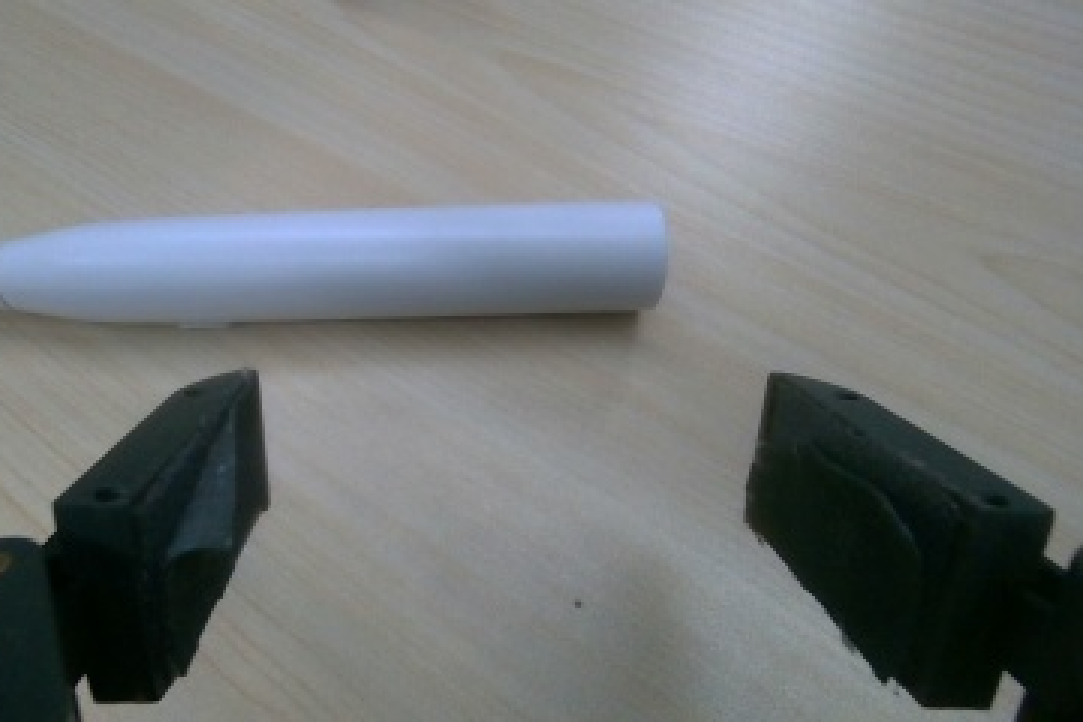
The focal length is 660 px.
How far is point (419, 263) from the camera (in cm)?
14.2
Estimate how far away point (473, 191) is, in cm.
18.1
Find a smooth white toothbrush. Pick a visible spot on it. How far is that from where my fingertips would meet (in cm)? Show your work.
Where the fingertips would meet: at (498, 399), depth: about 11.2 cm
Smooth white toothbrush: at (539, 257), depth: about 14.2 cm
Forward = object depth - fingertip depth = 14.2 - 11.2 = 3.0 cm
Right of the fingertips: about 1.1 cm
Down from the fingertips: about -2.9 cm
Straight-line distance = sqrt(forward^2 + right^2 + down^2) = sqrt(3.0^2 + 1.1^2 + (-2.9)^2) = 4.3 cm
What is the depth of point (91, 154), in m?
0.192
